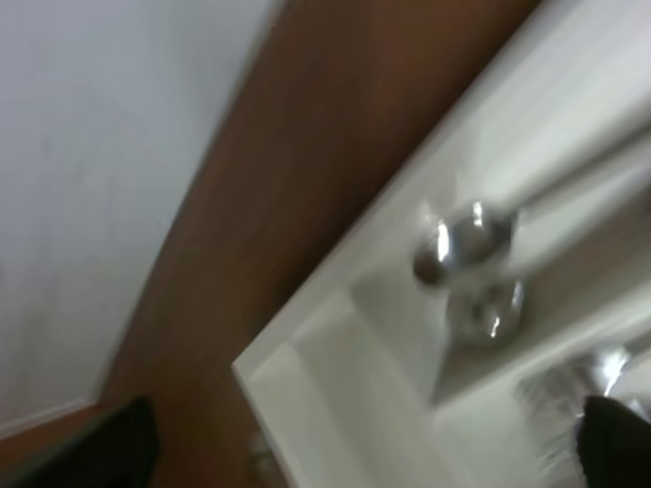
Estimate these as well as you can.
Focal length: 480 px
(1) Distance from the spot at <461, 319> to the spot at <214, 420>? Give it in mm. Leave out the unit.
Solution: 411
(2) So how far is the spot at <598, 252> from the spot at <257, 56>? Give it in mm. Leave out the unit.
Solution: 321
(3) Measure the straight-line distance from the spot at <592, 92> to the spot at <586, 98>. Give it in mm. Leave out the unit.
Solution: 4
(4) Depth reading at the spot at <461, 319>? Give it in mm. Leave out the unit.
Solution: 296
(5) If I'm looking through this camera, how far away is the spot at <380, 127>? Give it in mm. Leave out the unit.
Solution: 338
